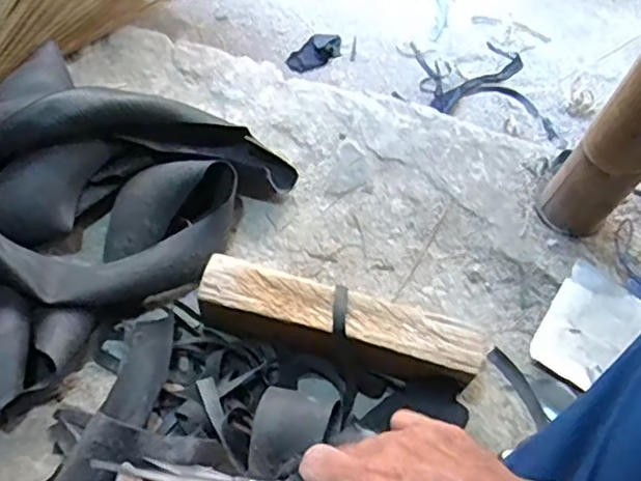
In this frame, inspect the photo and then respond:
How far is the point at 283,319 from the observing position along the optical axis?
69.0cm

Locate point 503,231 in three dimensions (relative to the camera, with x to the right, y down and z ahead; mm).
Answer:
(236, -11, 843)

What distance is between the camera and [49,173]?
2.551 feet

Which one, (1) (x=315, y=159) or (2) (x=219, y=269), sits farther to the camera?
(1) (x=315, y=159)

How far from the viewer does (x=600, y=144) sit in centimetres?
71.0

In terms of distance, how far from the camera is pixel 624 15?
167.6 centimetres

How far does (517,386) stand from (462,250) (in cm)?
18.2

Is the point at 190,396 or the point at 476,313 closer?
the point at 190,396

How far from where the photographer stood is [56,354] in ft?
2.232

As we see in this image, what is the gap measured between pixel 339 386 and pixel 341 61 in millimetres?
925

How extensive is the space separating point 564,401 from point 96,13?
83.0 centimetres

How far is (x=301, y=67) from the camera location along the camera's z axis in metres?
1.438

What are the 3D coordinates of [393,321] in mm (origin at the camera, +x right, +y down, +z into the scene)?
(78, 86, 693)

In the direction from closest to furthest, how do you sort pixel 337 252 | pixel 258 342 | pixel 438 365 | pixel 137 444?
1. pixel 137 444
2. pixel 438 365
3. pixel 258 342
4. pixel 337 252

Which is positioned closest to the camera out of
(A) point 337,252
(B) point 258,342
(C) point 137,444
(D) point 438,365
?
(C) point 137,444

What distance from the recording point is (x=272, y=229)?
84.4 cm

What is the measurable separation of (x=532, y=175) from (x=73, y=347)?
62.3 centimetres

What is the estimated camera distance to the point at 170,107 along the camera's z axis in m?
0.826

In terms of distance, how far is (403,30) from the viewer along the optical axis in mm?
1533

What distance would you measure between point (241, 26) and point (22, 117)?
33.51 inches

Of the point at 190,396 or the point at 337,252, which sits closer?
the point at 190,396

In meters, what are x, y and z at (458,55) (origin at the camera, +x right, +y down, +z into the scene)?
(0.318, -0.425, 1.498)

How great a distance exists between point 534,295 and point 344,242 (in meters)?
0.244
